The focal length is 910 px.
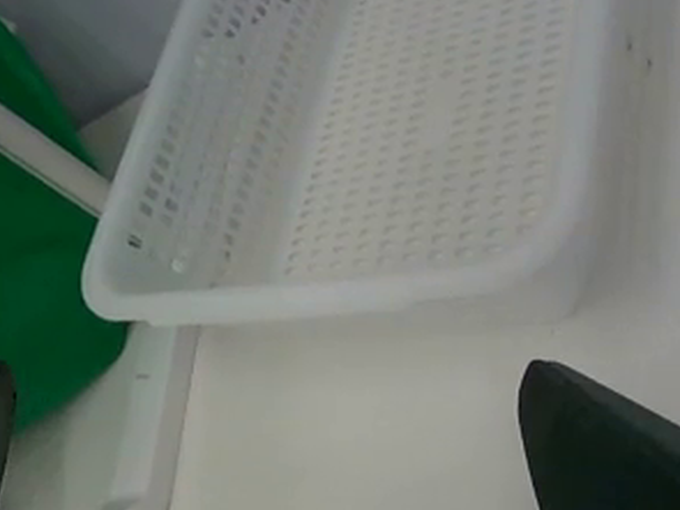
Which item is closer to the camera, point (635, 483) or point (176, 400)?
point (635, 483)

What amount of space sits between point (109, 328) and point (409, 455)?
0.240m

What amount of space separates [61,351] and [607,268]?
0.327 m

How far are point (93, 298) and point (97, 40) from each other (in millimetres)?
331

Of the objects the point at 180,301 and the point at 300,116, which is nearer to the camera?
the point at 180,301

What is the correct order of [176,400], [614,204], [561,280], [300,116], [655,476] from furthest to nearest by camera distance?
1. [300,116]
2. [176,400]
3. [614,204]
4. [561,280]
5. [655,476]

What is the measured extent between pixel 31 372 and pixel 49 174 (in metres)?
0.127

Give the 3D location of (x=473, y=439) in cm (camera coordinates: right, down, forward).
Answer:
(5.9, 8.3, 41.1)

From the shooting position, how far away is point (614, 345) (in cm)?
39.8

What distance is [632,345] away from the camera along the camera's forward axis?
0.394m

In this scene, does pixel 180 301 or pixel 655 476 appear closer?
pixel 655 476

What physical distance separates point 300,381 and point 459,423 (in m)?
0.101

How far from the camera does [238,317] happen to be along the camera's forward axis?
1.262ft

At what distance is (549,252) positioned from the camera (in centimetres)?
31.8

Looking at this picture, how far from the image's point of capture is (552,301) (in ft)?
1.287

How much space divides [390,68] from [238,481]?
267 millimetres

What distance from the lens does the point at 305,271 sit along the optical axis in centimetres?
51.7

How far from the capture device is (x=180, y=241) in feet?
1.644

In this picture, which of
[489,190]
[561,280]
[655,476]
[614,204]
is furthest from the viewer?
[489,190]

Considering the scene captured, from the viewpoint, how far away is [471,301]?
0.329 m

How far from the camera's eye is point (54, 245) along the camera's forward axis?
21.57 inches

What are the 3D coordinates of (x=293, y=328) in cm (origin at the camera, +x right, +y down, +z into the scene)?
(-2.6, 4.1, 50.6)

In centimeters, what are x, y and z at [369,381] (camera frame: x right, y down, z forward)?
(1.4, 6.4, 45.9)
